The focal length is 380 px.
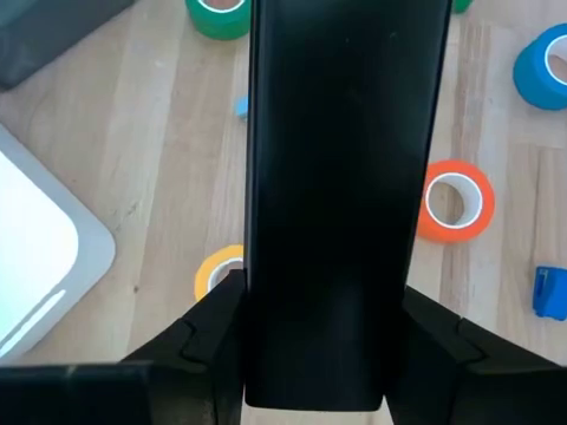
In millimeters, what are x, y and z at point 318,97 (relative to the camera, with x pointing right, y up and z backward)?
(6, 20, -66)

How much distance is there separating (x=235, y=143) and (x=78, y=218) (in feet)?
0.433

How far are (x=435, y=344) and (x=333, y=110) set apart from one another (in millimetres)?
44

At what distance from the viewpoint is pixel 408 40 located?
0.206 ft

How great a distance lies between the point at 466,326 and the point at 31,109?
1.172 ft

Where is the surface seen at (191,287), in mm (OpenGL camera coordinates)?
(-71, -58, -294)

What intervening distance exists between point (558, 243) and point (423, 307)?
29.7 centimetres

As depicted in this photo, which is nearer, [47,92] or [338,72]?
[338,72]

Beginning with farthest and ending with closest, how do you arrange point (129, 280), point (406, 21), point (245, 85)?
point (245, 85)
point (129, 280)
point (406, 21)

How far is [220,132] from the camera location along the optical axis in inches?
12.28

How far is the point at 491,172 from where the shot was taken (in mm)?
316

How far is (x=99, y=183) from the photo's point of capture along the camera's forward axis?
0.992ft

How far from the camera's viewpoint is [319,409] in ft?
0.270

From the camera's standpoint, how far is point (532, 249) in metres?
0.308

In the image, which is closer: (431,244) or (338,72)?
(338,72)

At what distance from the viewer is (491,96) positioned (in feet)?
1.066

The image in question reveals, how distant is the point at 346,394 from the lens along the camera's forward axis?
81 millimetres
